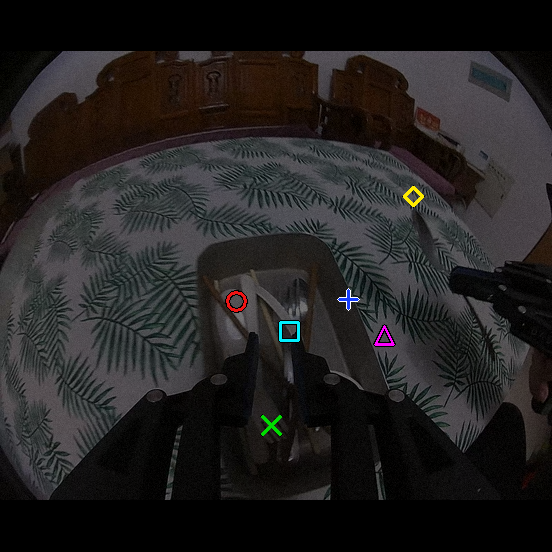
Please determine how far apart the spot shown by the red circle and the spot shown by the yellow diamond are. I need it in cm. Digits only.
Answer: 49.4
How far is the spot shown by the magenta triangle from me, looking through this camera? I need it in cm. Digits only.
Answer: 20.6
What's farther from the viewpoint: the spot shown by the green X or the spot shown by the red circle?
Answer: spot shown by the red circle
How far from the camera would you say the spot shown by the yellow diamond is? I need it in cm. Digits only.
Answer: 40.9
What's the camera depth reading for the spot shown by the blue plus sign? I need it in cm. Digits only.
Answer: 17.2
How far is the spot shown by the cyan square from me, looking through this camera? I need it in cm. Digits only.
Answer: 17.9
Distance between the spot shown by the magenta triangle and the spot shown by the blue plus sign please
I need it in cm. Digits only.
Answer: 7.9
